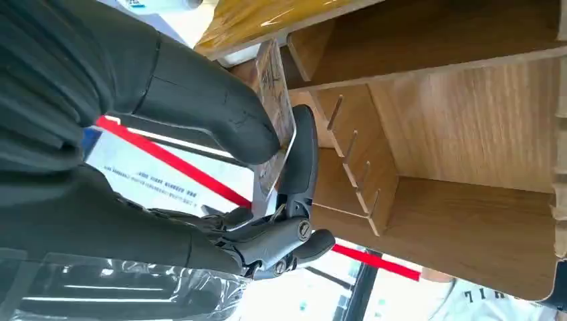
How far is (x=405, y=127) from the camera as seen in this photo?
0.667 ft

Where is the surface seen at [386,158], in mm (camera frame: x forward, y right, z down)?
(223, 79, -3)

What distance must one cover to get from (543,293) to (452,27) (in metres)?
0.170

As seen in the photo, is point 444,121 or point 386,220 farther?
point 386,220

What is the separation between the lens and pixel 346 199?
23.3cm

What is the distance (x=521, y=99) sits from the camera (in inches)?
5.83

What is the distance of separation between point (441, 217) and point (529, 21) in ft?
0.510

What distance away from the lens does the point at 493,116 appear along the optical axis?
163mm

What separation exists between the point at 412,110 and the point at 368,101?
0.094ft

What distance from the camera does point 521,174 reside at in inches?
7.19

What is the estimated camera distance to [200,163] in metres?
3.707

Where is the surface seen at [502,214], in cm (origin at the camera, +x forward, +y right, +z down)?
(20.0, 15.3, 3.6)

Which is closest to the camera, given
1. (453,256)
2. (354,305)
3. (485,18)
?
(485,18)

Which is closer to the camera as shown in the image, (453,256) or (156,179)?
(453,256)

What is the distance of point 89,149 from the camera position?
4741 millimetres

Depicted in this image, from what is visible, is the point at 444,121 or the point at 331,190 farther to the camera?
the point at 331,190

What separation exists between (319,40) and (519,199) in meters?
0.175

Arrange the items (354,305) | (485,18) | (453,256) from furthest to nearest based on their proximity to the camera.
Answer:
(354,305), (453,256), (485,18)

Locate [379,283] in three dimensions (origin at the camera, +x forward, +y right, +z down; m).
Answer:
(3.218, 1.067, 1.357)

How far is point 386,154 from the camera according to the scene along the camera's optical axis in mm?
223

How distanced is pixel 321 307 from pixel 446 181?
3520 millimetres

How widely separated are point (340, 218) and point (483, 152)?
0.120 meters

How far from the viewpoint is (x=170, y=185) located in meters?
3.698
